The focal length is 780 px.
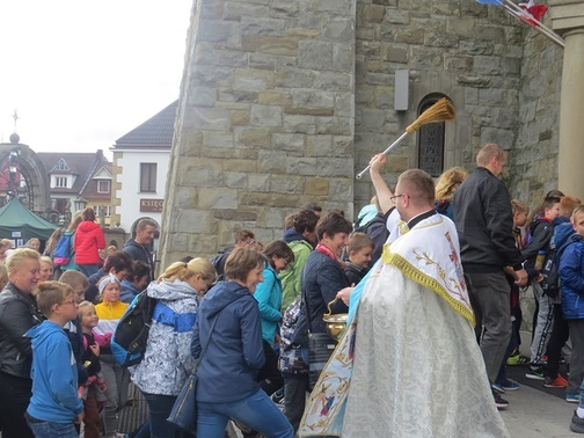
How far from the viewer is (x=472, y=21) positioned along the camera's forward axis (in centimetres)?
1198

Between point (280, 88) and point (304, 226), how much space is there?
4.88 m

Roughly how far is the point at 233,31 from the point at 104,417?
6228 millimetres

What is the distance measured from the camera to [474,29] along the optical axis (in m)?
12.0

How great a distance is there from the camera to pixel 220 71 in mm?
11078

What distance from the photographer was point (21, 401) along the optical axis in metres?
5.10

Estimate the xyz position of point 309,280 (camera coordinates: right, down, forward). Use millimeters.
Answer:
(115, 398, 5023)

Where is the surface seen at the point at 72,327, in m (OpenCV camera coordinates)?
(-1.60, 0.79, 5.70)

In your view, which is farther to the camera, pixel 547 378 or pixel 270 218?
pixel 270 218

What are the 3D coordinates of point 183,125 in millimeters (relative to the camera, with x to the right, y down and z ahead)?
(-1526, -1313, 11047)

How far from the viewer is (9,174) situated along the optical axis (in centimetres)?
3904

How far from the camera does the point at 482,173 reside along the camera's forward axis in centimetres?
540

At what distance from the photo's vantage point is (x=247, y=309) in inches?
173

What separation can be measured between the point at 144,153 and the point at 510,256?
2085 inches

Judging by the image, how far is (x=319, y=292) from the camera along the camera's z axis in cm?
500

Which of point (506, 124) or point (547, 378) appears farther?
point (506, 124)

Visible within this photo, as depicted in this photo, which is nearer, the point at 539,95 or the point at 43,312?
the point at 43,312

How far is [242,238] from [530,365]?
305 centimetres

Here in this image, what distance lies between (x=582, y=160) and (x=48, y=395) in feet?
20.6

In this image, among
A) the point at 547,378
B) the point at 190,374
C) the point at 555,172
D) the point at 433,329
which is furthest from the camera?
the point at 555,172

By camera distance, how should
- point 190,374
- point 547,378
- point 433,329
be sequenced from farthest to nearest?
point 547,378
point 190,374
point 433,329

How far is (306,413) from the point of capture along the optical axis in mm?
4418

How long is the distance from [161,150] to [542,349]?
169 feet
